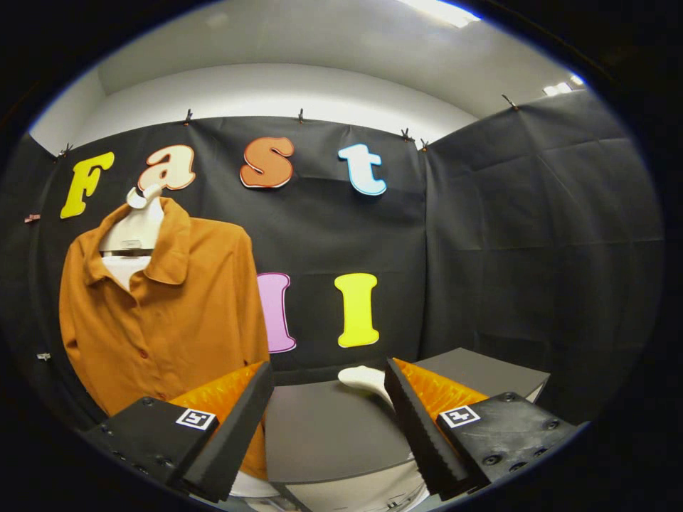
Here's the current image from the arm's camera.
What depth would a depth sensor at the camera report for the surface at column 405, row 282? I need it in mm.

942 mm

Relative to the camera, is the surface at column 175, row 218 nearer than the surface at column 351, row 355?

Yes

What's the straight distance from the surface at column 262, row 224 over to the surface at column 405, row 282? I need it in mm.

621 mm

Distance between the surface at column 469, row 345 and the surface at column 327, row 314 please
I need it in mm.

637 mm

